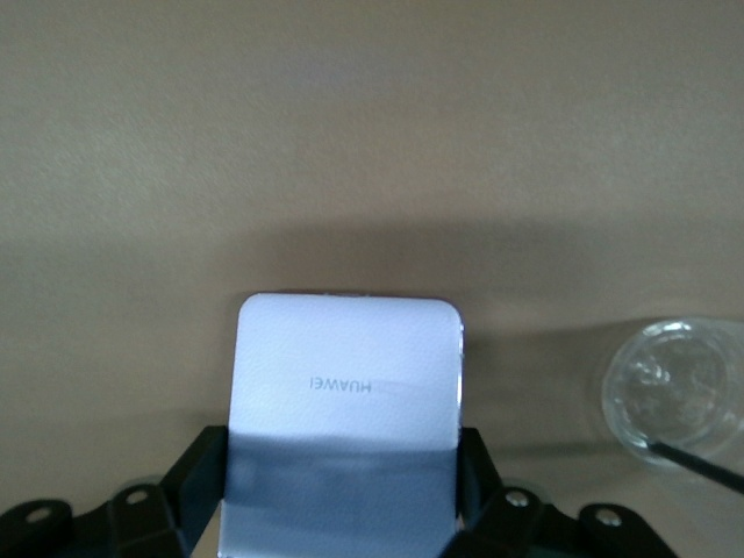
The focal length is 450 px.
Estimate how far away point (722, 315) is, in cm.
17.8
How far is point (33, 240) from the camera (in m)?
0.154
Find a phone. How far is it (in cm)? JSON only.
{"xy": [344, 436], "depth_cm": 13.8}
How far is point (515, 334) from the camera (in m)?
0.172
